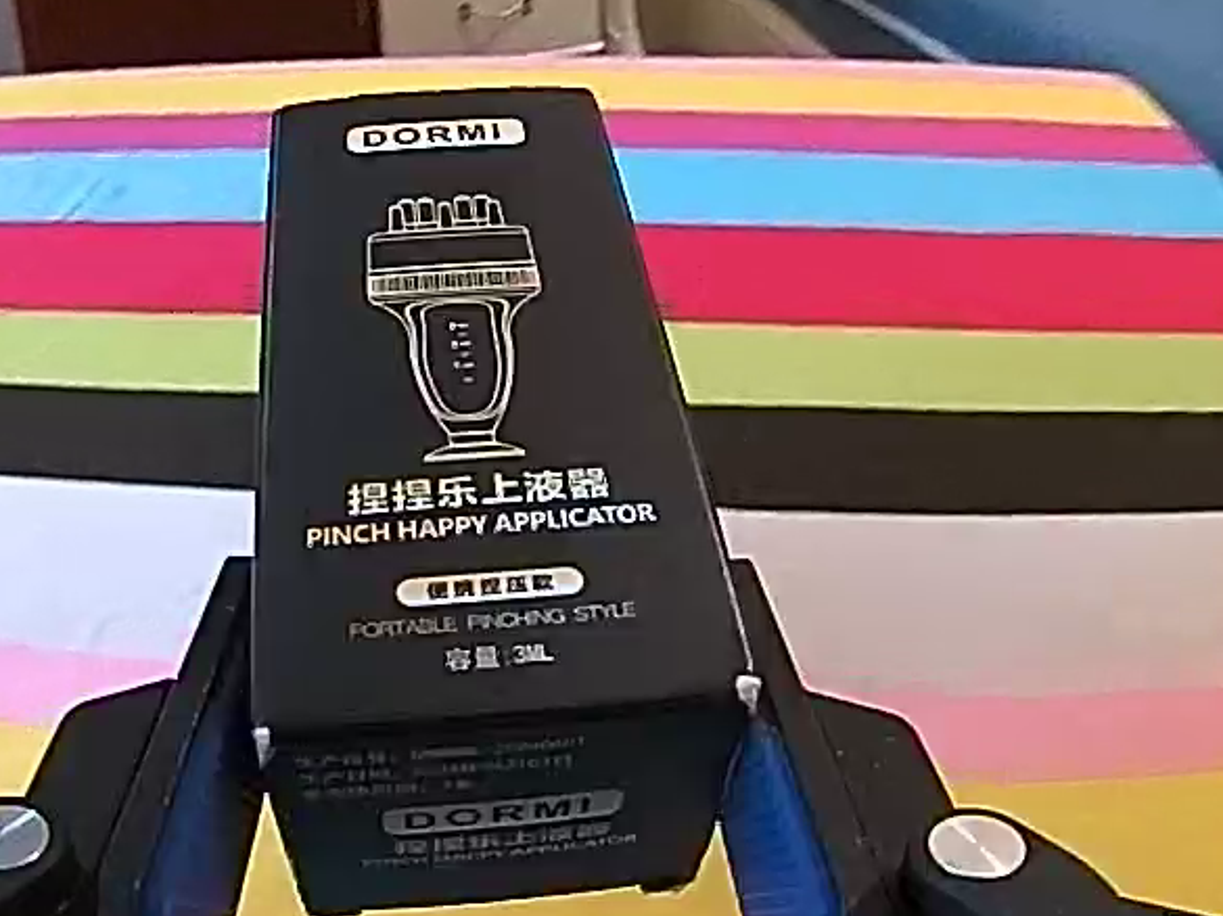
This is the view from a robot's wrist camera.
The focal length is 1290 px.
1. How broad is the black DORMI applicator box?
3.5 cm.
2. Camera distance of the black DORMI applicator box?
9.4 cm.
